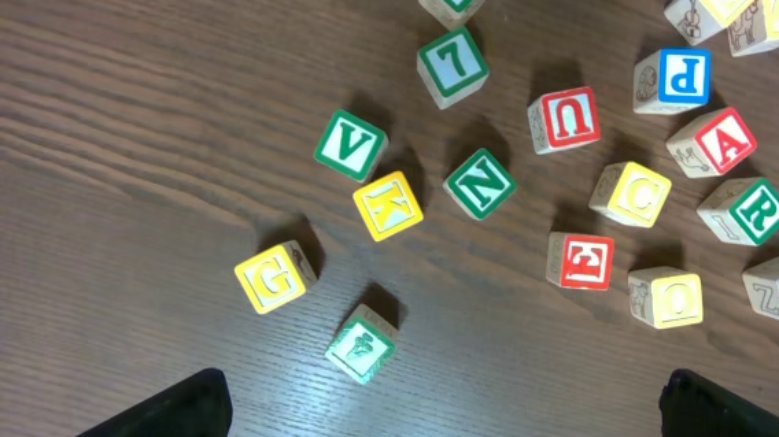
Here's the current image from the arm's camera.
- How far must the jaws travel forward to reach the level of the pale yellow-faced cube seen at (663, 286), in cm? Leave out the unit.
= 14.9
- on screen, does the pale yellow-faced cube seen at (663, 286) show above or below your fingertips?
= above
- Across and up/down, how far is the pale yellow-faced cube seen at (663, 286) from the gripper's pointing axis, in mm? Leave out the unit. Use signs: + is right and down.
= 129, 67
